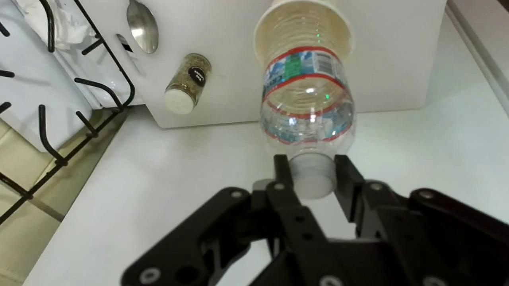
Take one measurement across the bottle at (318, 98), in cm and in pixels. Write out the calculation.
Real size ≈ 5.9 cm
Edges: (261, 101), (352, 97)
Size in pixels = √((352 − 261)² + (101 − 97)²) = 91 px
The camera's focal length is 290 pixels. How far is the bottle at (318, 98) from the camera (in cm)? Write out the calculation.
Distance from the camera = focal length × real size / size in pixels = 290 × 5.9 / 91 = 18.8 cm
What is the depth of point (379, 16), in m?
0.342
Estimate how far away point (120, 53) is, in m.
0.438
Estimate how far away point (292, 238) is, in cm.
8.8
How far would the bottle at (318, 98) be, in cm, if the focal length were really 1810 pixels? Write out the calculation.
Distance from the camera = focal length × real size / size in pixels = 1810 × 5.9 / 91 = 117.4 cm
